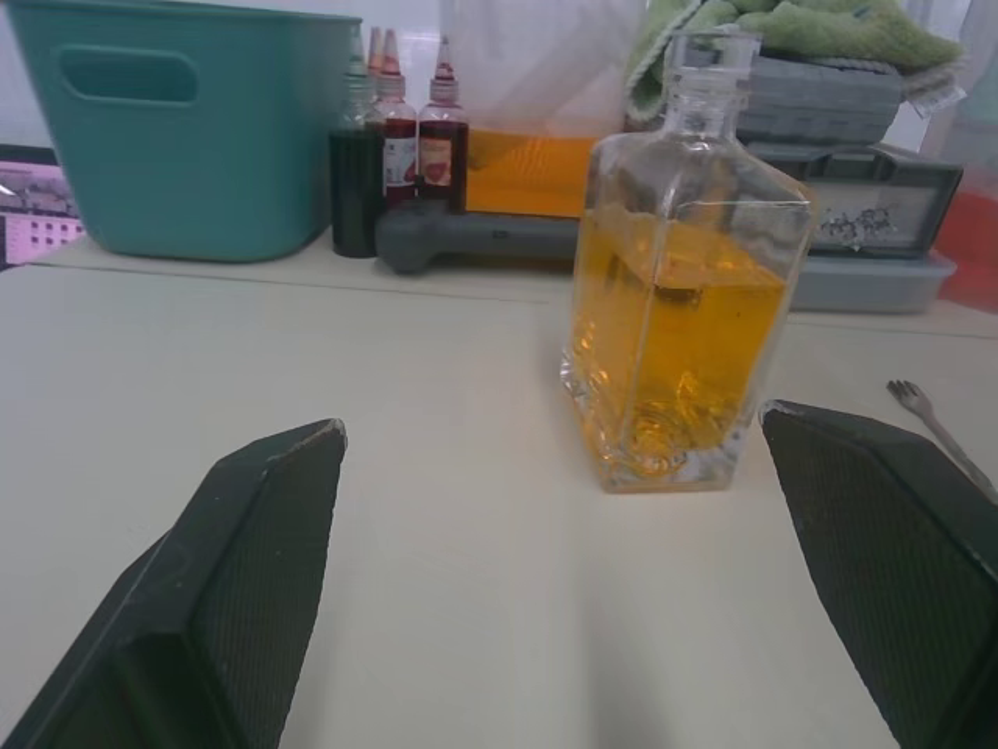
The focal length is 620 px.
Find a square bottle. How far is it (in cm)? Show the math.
Pixel: (688, 266)
Endpoints: (659, 490), (722, 32)
Span in the image = √((722 − 659)² + (490 − 32)²) = 462 px
Real span ≈ 15.8 cm
Distance from the camera = focal length × real span / span in the image = 620 × 15.8 / 462 = 21.2 cm
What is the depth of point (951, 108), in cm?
42.7
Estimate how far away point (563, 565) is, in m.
0.201
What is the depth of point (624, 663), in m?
0.169
